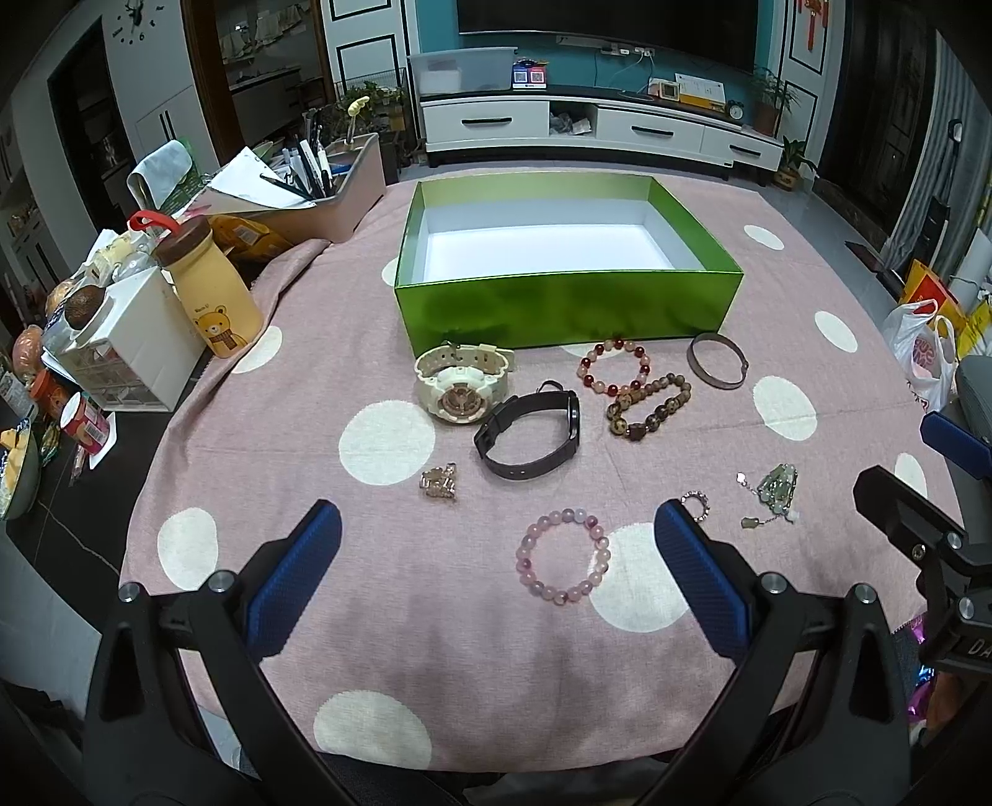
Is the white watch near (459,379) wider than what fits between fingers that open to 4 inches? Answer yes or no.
No
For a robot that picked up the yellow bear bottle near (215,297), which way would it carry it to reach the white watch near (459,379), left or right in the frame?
Right
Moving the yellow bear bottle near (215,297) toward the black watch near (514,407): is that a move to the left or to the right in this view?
Right
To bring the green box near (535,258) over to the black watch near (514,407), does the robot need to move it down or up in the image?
Down
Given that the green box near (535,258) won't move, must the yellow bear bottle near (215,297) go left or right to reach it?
Right
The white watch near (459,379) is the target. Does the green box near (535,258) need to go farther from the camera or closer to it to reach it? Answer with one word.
Closer
